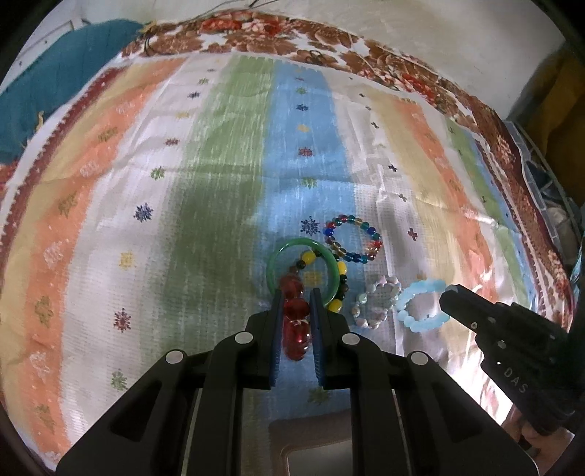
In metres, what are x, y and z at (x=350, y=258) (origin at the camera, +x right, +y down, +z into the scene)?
(0.058, 0.018, 0.237)

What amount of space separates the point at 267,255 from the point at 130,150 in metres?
0.24

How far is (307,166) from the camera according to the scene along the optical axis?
28.2 cm

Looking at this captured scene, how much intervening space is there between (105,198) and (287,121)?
28.1cm

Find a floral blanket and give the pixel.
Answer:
(365, 48)

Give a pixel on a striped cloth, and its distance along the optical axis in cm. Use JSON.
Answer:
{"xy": [146, 219], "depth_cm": 20.0}

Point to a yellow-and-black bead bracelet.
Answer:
(342, 269)

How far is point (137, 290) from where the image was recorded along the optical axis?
168 mm

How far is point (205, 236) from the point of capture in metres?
0.21

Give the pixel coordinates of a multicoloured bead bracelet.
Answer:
(376, 243)

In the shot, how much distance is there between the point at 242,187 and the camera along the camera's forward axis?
248mm

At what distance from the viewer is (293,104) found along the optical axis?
1.109 feet

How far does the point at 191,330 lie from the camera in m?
0.17

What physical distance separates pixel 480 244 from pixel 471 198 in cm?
12.3

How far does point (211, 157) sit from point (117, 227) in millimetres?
143

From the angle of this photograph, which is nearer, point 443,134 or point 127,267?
point 127,267

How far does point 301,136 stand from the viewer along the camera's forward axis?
306mm

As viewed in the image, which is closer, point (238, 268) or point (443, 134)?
point (238, 268)

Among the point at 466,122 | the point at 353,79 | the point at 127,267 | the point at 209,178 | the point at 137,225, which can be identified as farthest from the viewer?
the point at 466,122

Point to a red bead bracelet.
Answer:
(296, 318)

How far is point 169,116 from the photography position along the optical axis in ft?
0.87

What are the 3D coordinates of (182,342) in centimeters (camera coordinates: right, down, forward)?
(-9.8, 8.7, 16.2)

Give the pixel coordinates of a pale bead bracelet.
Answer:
[360, 298]
